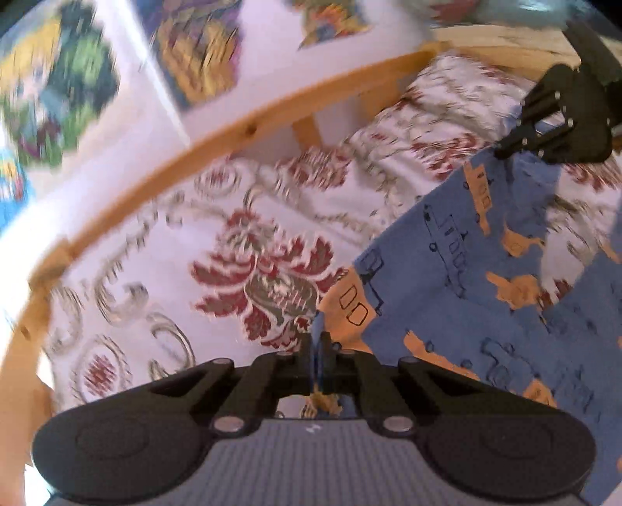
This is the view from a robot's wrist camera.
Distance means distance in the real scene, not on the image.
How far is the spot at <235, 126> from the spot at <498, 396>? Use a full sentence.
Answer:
In the real scene, the spot at <235, 126> and the spot at <498, 396> are separated by 53.2 cm, point to point.
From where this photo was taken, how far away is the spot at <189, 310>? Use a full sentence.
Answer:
The spot at <189, 310> is at a depth of 23.6 cm.
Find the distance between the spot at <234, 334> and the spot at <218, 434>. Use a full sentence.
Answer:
The spot at <234, 334> and the spot at <218, 434> sit about 18.8 cm from each other.
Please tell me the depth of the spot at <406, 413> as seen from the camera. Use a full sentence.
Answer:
Along the camera's viewing axis, the spot at <406, 413> is 6.2 cm out.
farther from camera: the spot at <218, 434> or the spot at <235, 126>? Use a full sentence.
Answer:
Looking at the spot at <218, 434> and the spot at <235, 126>, the one further back is the spot at <235, 126>.
